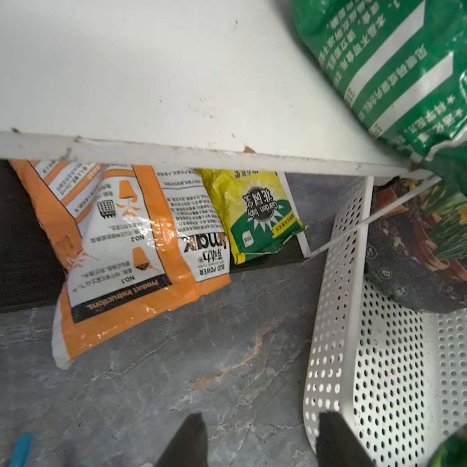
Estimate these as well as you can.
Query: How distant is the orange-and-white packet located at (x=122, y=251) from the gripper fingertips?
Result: around 5.4 inches
